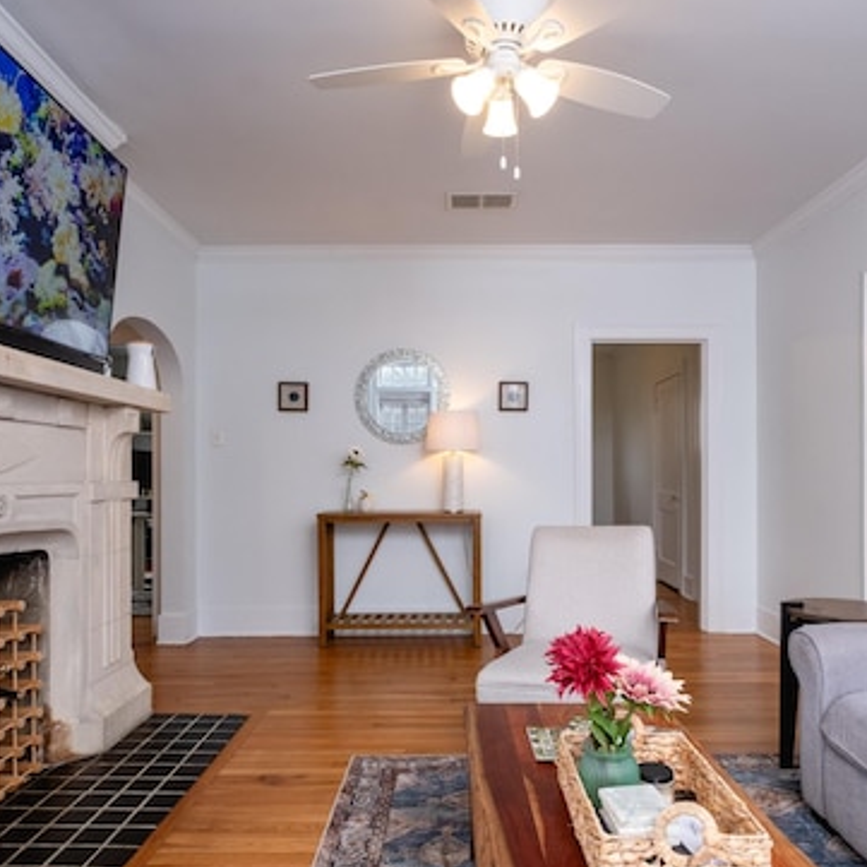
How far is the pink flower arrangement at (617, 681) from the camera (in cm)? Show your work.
Opposite edges: (551, 641), (626, 744)
Actual size ≈ 25.0 cm
Size in the image = √((626 - 551)² + (744 - 641)²) = 127 px
Focal length ≈ 720 px
Distance = focal length × actual size / size in the image = 720 × 25.0 / 127 = 141.7 cm
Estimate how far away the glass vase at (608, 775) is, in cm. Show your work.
Opposite edges: (594, 740), (594, 807)
Actual size ≈ 13.3 cm
Size in the image = 807 - 740 = 67 px
Distance = focal length × actual size / size in the image = 720 × 13.3 / 67 = 142.9 cm
